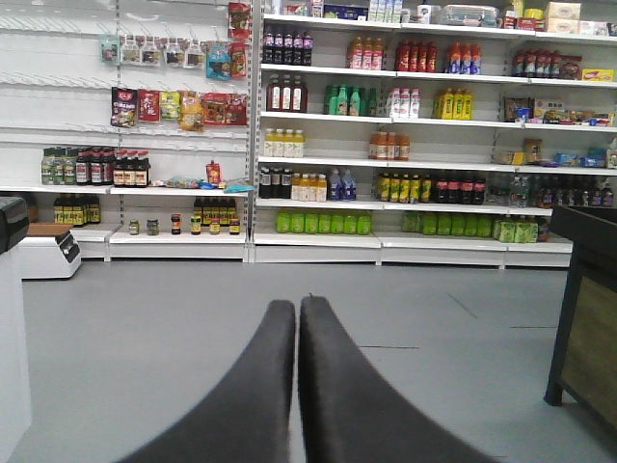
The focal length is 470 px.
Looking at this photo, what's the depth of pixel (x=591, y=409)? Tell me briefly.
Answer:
The distance from the camera to pixel (x=591, y=409) is 5.1 feet.
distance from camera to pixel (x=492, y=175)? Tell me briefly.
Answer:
The range from the camera to pixel (x=492, y=175) is 11.7 feet.
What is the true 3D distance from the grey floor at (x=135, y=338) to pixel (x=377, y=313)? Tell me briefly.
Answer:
The 3D distance between the grey floor at (x=135, y=338) and pixel (x=377, y=313) comes to 3.9 feet.
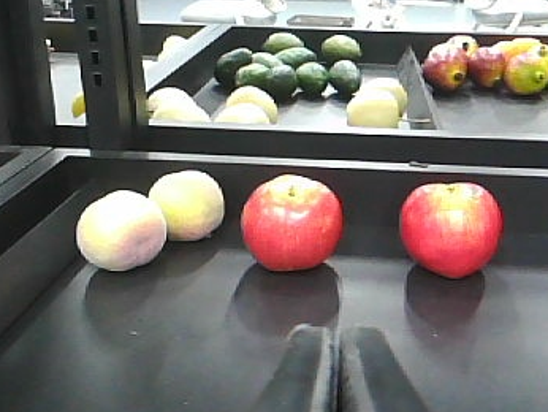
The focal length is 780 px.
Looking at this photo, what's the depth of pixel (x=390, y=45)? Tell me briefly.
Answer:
The distance from the camera to pixel (x=390, y=45) is 5.2 feet.
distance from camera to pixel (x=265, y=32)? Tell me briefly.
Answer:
The range from the camera to pixel (x=265, y=32) is 5.3 feet.
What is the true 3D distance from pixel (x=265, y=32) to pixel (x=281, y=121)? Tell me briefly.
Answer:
The 3D distance between pixel (x=265, y=32) and pixel (x=281, y=121) comes to 1.5 feet.
